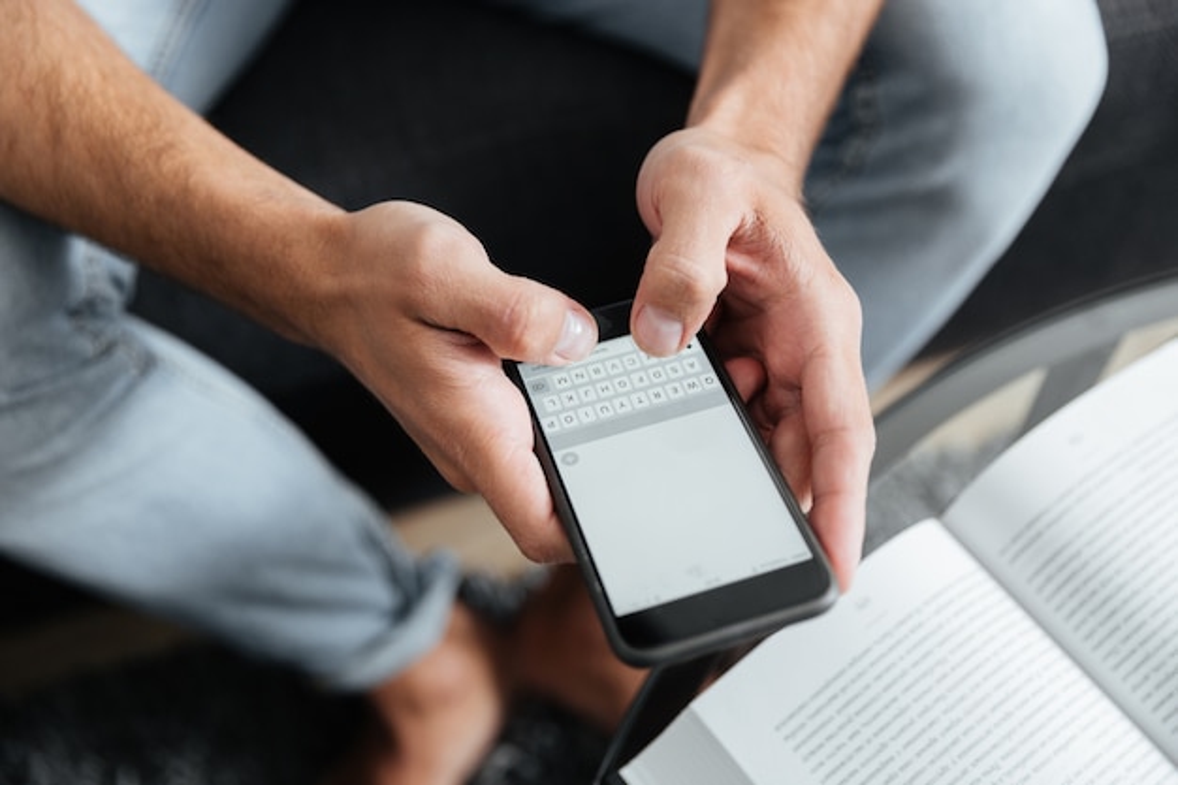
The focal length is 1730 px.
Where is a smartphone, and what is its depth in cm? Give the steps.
Position in the image: (670, 497)
Edge pixels: (595, 313), (753, 637)
Apparent size = √((753 - 595)² + (637 - 313)²) = 360 px
Actual size ≈ 12.3 cm
Distance = focal length · actual size / apparent size = 1730 · 12.3 / 360 = 59.1 cm
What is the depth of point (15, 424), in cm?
69.8
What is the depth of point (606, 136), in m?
0.79
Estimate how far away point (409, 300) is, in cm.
59.3
